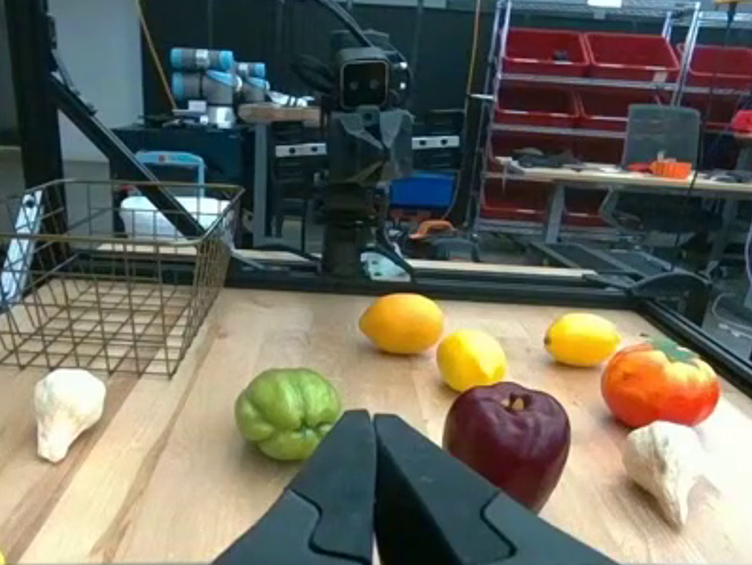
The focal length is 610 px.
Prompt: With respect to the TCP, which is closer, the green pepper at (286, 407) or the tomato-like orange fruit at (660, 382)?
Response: The green pepper

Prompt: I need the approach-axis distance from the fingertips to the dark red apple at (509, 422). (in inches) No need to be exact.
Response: About 8 inches

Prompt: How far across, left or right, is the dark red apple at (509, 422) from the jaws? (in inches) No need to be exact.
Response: 4 inches right

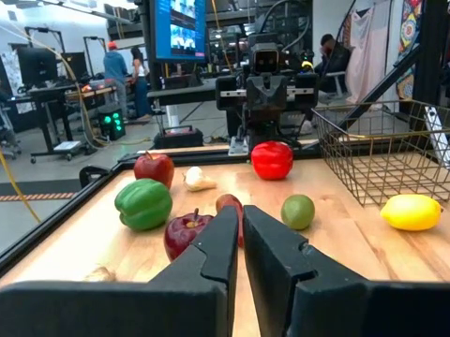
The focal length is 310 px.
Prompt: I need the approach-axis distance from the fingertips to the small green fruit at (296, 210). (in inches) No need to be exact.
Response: About 12 inches

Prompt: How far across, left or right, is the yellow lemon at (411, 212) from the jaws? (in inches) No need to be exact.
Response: 10 inches right

